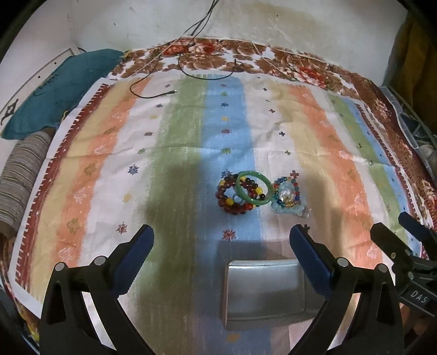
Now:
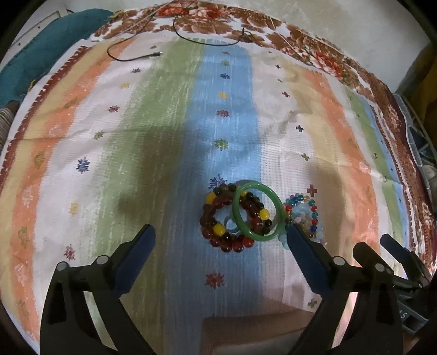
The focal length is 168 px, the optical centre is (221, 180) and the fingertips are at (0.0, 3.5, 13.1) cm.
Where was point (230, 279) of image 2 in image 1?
[240, 233]
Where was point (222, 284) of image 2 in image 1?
[234, 237]
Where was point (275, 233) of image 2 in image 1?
[268, 201]
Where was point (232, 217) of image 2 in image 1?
[237, 194]
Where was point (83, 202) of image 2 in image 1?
[135, 192]
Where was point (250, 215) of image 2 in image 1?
[249, 191]
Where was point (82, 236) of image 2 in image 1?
[135, 214]
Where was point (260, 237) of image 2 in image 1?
[257, 202]
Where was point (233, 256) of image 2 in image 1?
[240, 217]
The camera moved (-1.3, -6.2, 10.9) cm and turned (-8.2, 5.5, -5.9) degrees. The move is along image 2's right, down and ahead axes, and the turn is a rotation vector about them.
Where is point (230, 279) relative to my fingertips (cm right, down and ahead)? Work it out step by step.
Same point in image 1: (240, 233)
Lens distortion: too large to triangulate
Depth ≈ 16.6 cm
Right of the camera ≈ 1.1 cm
Down from the camera ≈ 11.3 cm
From the fingertips = (right, down, depth) − fingertips = (1.1, 11.3, 16.6) − (0.0, 3.5, 13.1) = (1.1, 7.8, 3.5) cm
Between the fingers? no
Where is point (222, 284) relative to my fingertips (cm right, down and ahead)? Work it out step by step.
Same point in image 1: (234, 237)
Lens distortion: too large to triangulate
Depth ≈ 16.2 cm
Right of the camera ≈ 0.2 cm
Down from the camera ≈ 11.7 cm
From the fingertips = (right, down, depth) − fingertips = (0.2, 11.7, 16.2) − (0.0, 3.5, 13.1) = (0.2, 8.2, 3.1) cm
Between the fingers? no
